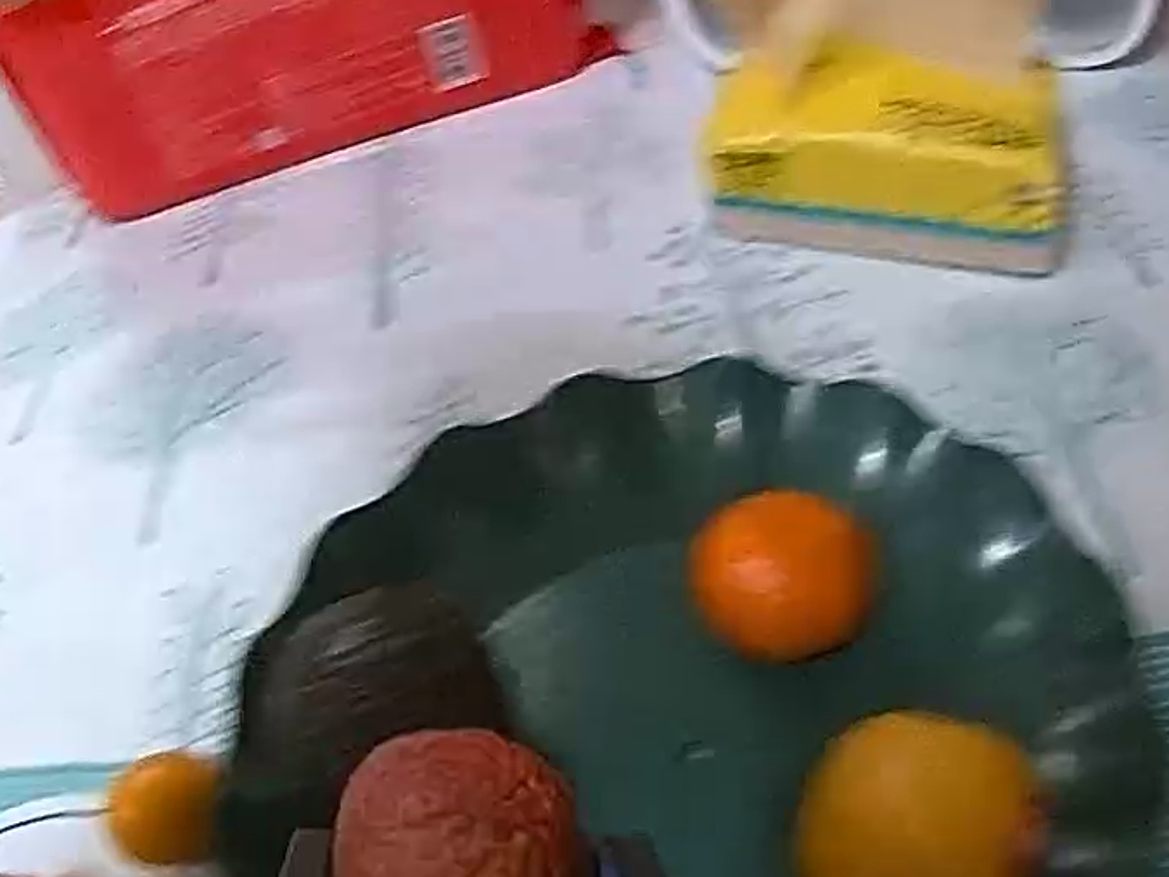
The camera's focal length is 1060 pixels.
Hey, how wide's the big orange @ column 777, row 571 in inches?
The big orange @ column 777, row 571 is approximately 1.9 inches in width.
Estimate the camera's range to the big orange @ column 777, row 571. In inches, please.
The camera is separated from the big orange @ column 777, row 571 by 9.9 inches.
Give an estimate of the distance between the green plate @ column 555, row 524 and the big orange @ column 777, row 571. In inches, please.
The green plate @ column 555, row 524 and the big orange @ column 777, row 571 are 3.2 inches apart.
